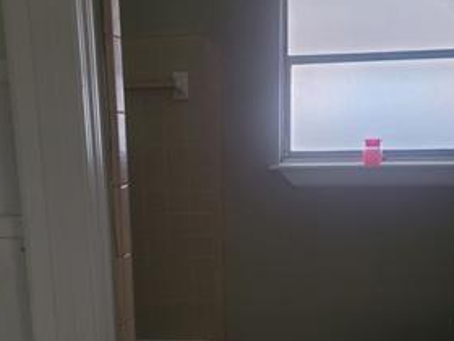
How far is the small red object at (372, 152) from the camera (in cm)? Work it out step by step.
Opposite edges: (372, 138), (372, 167)
Actual span ≈ 12.9 cm
Span in pixels = 167 - 138 = 29 px
Focal length ≈ 580 px
Depth = focal length · actual span / span in pixels = 580 · 12.9 / 29 = 258.0 cm
